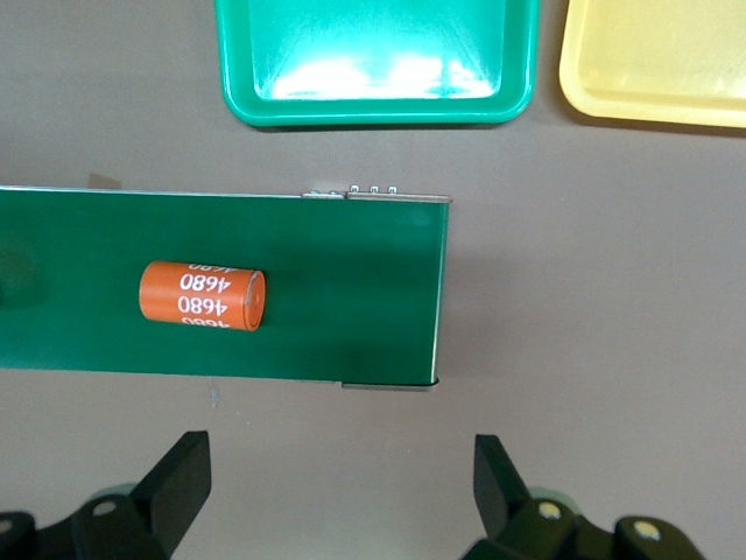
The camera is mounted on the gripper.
For the dark-green conveyor belt near 328,233, give the up-or-down offset from the gripper's boresight in the wrist image. Report lengths in cm. Answer in JSON. Count down as positive. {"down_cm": -7.5}
Horizontal and vertical move so the jaws point at the yellow tray near 652,58? Report lengths in cm. Answer in JSON. Positive means right and down. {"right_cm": 24.3, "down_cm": -22.0}
is the dark-green conveyor belt near 328,233 more right than the gripper fingers
Answer in JSON. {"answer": false}
How far forward until the jaws are level with the dark-green conveyor belt near 328,233? Report lengths in cm. Answer in JSON. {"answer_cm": 19.2}
